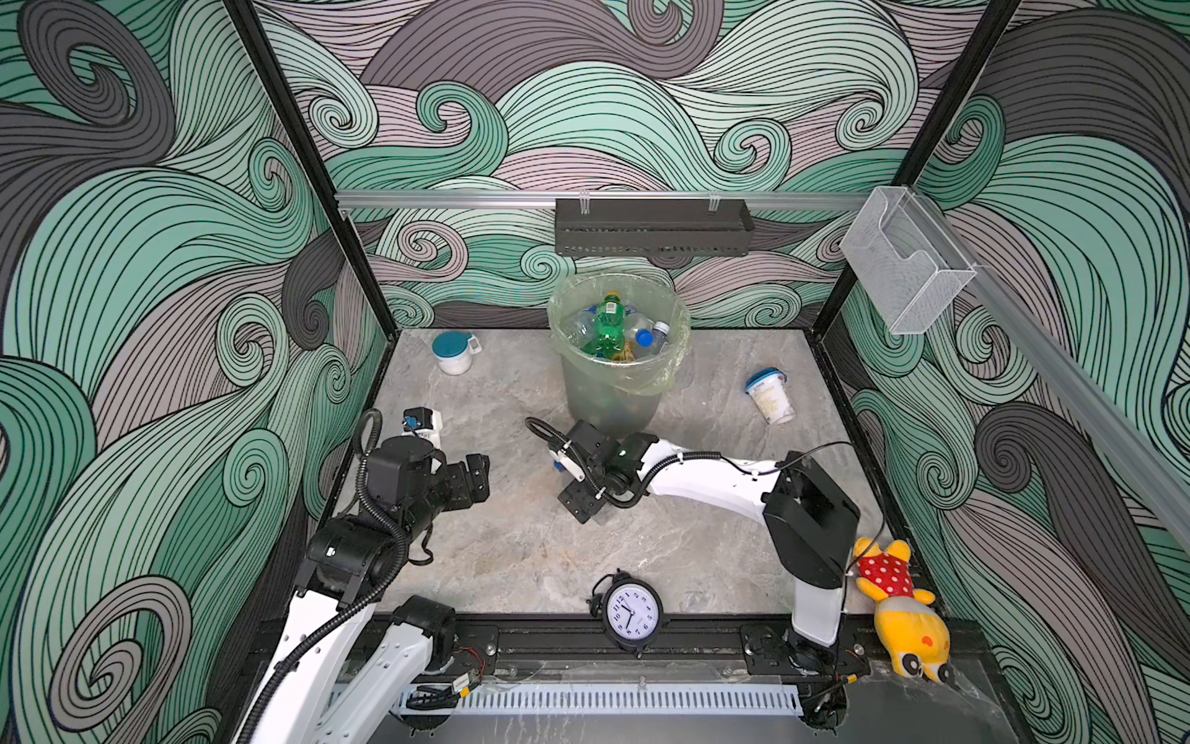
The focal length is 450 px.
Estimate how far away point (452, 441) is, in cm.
101.8
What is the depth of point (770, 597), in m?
0.807
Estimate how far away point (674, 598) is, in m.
0.807
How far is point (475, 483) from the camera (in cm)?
62.6
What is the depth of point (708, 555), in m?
0.853
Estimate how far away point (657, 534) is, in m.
0.879
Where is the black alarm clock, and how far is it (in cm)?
(629, 611), 76.6 cm
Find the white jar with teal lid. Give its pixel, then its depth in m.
(453, 350), 1.084 m
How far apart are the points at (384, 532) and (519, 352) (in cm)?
75.7
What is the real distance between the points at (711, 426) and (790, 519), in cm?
58.4
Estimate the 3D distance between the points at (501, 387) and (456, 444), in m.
0.181
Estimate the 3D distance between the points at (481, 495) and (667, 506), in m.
0.436
